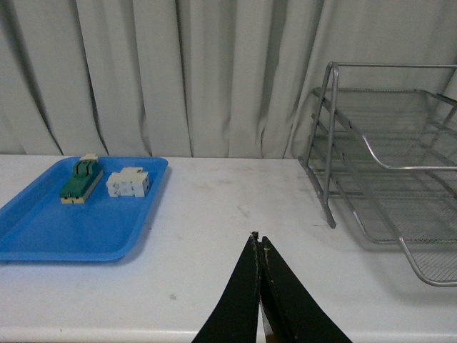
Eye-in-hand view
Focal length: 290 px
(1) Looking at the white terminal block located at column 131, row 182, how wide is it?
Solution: 3.3 inches.
